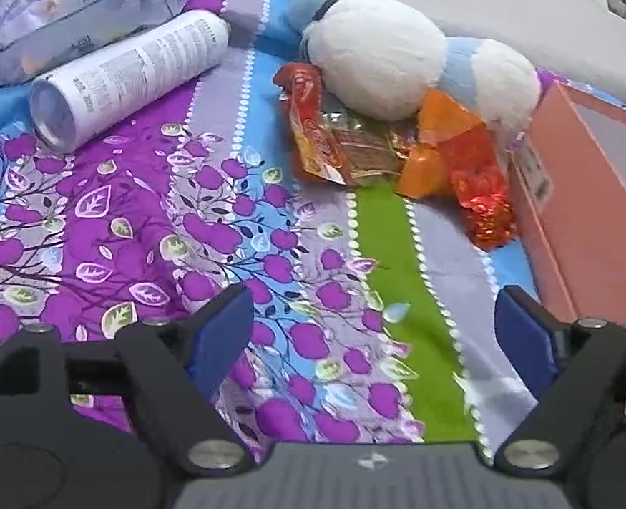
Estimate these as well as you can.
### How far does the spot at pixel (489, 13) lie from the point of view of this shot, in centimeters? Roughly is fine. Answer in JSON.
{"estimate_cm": 71}

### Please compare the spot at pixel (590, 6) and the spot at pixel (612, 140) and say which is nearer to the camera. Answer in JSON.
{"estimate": "spot at pixel (612, 140)"}

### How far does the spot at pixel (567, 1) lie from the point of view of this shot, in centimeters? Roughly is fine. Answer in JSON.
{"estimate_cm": 90}

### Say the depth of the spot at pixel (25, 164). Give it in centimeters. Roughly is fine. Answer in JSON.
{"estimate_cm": 34}

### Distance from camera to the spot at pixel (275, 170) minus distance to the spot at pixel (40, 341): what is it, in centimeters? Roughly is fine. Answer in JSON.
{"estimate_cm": 33}

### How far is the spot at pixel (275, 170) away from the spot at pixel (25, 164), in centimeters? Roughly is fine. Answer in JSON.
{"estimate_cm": 19}

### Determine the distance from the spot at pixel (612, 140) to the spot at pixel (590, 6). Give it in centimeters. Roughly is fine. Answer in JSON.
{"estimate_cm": 67}

